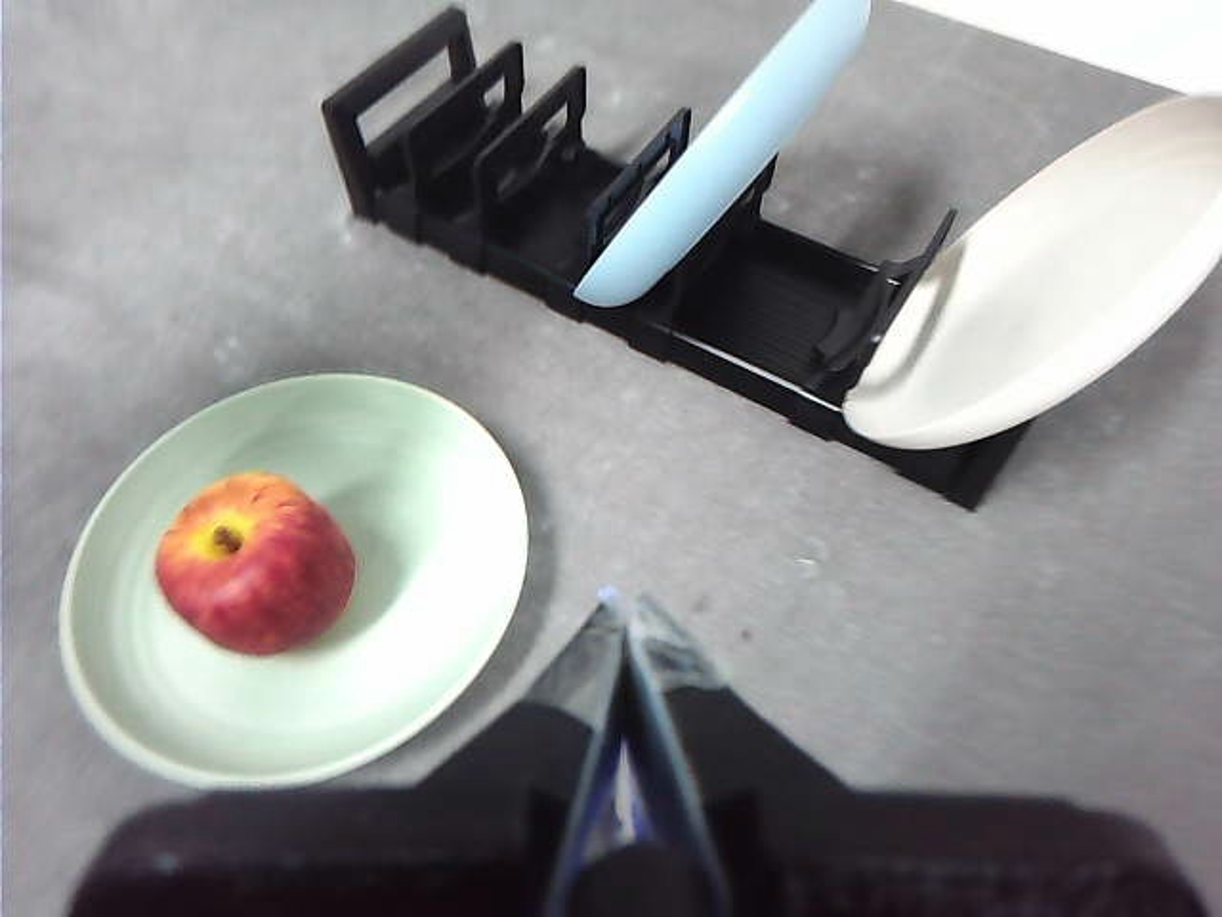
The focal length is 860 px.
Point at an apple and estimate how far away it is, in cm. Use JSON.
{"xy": [256, 564], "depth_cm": 32.7}
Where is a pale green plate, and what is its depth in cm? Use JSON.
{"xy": [422, 491], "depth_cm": 42.7}
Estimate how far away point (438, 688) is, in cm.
35.6
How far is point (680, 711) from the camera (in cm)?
9.4
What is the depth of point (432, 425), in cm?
42.5
